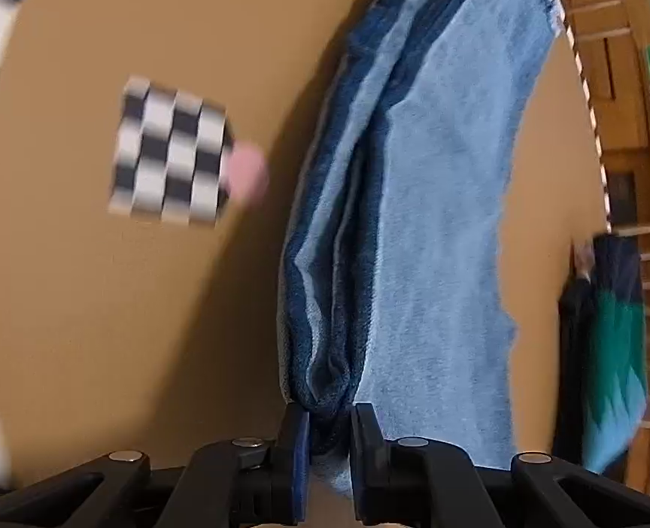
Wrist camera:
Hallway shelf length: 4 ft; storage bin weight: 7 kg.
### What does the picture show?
A black two-fingered gripper holds the edge of a folded piece of blue denim over a tan surface with a black-and-white checkered square on it.

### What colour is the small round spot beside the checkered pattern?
Pink

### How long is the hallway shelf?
4 ft

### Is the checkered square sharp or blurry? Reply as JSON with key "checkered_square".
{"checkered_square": "blurry"}

### does point (225, 271) sit further than 11 cm away from the lens
(yes/no)
Yes.

